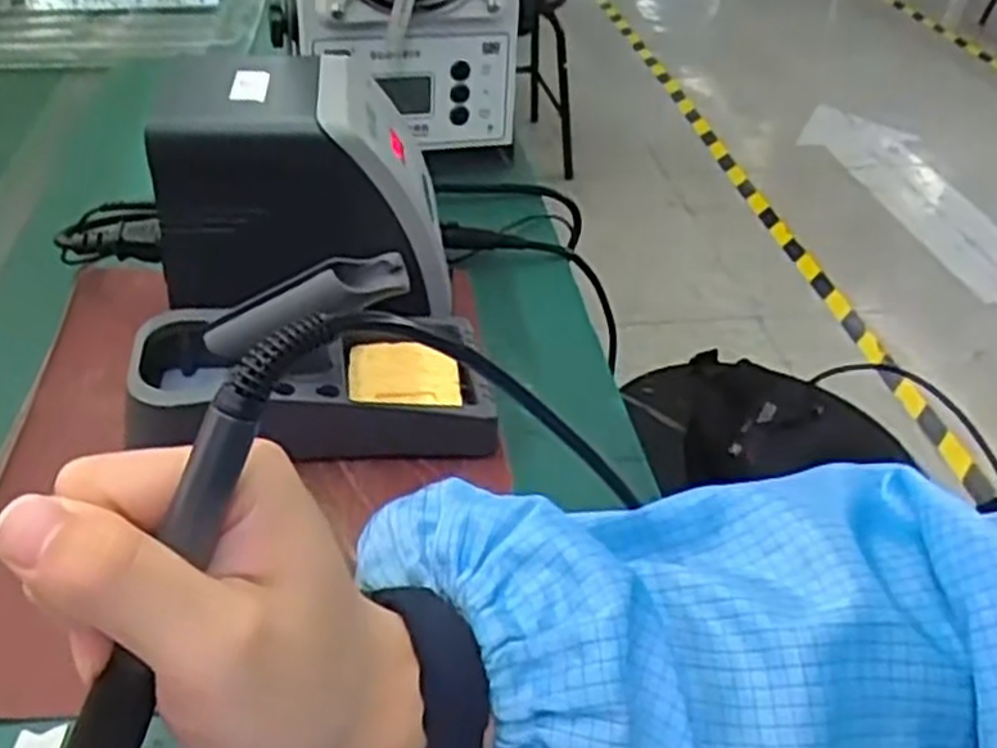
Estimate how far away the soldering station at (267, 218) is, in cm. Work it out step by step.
Opposite edges: (311, 56), (311, 461)
Real size ≈ 20.6 cm
Size in the image = 461 − 56 = 405 px
Focal length ≈ 890 px
Distance = focal length × real size / size in the image = 890 × 20.6 / 405 = 45.3 cm
